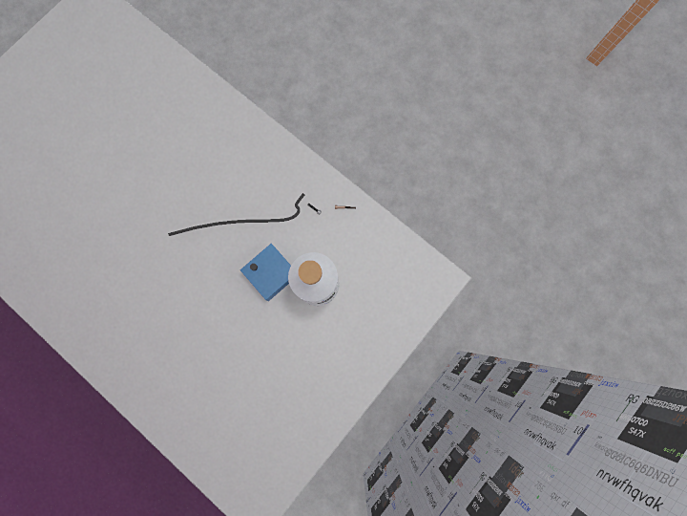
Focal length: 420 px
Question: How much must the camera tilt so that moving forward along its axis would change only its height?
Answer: 10°.

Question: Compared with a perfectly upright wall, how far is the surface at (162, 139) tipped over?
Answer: 90°.

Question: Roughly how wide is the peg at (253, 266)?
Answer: 0.01 meters.

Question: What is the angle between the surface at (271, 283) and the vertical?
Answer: 90°.

